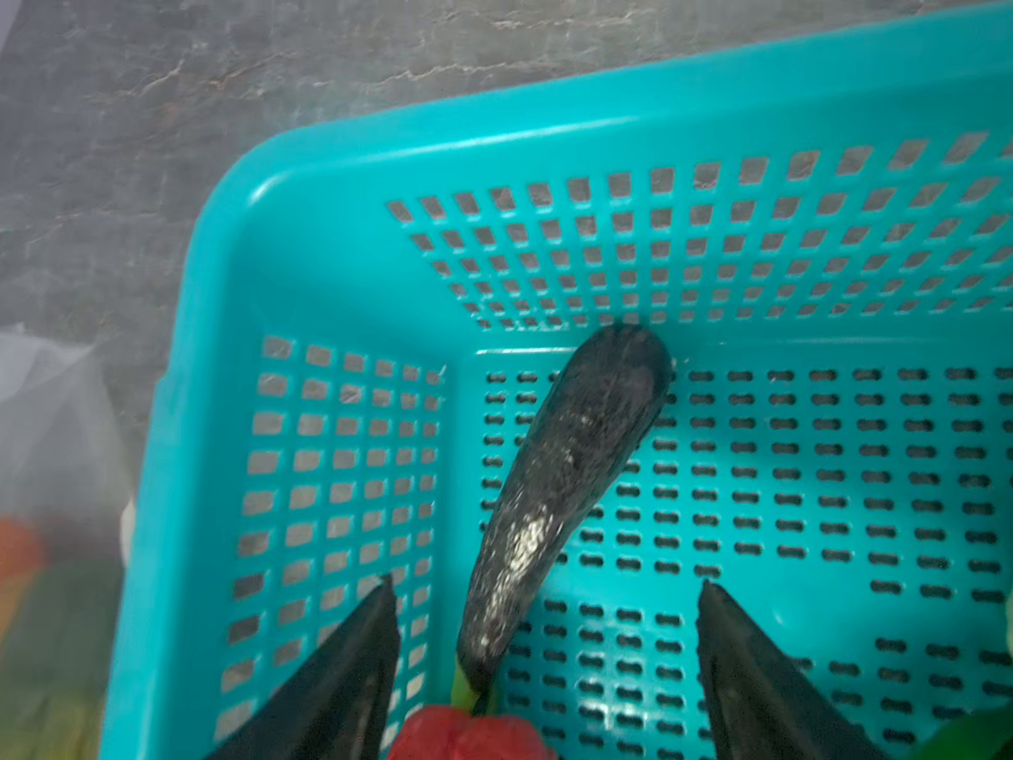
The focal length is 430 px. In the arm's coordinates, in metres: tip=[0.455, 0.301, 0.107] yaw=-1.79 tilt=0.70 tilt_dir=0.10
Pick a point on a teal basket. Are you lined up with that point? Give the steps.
Teal basket: at (525, 99)
Where the gripper would land, going straight down: (595, 535)
Error right in the picture ≈ 0.001 m
Error up in the picture ≈ 0.108 m
Picture right, in the arm's axes = (cos(yaw), sin(yaw)) = (cos(-1.79), sin(-1.79)) = (-0.217, -0.976)
Picture up, in the arm's axes = (-sin(yaw), cos(yaw)) = (0.976, -0.217)
Move = error right × picture right + error up × picture up = 0.001 × (-0.217, -0.976) + 0.108 × (0.976, -0.217) = (0.105, -0.024) m
New position = tip + move = (0.455, 0.301) + (0.105, -0.024) = (0.560, 0.277) m
Length of the move = √(0.105² + (-0.024)²) = 0.108 m
Lined up (within 0.02 m)? 0.108 ≥ 0.02, so no
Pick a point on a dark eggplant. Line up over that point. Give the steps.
Dark eggplant: at (563, 473)
Where the gripper would land, going straight down: (595, 535)
Error right in the picture ≈ -0.006 m
Error up in the picture ≈ 0.025 m
Picture right, in the arm's axes = (cos(yaw), sin(yaw)) = (cos(-1.79), sin(-1.79)) = (-0.217, -0.976)
Picture up, in the arm's axes = (-sin(yaw), cos(yaw)) = (0.976, -0.217)
Move = error right × picture right + error up × picture up = -0.006 × (-0.217, -0.976) + 0.025 × (0.976, -0.217) = (0.026, 0.000) m
New position = tip + move = (0.455, 0.301) + (0.026, 0.000) = (0.481, 0.301) m
Length of the move = √(0.026² + 0.000²) = 0.026 m
Lined up before moving (within 0.02 m)? 0.026 ≥ 0.02, so no
